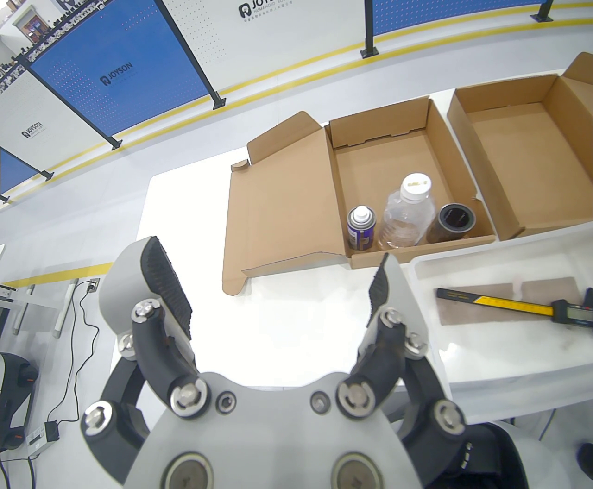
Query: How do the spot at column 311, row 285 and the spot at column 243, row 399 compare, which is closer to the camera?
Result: the spot at column 243, row 399
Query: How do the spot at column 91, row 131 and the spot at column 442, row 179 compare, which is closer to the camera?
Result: the spot at column 442, row 179
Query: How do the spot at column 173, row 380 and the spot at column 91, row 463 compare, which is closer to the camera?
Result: the spot at column 173, row 380
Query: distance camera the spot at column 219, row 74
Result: 207.4 cm
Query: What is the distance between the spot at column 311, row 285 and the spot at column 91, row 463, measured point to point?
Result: 186.0 cm
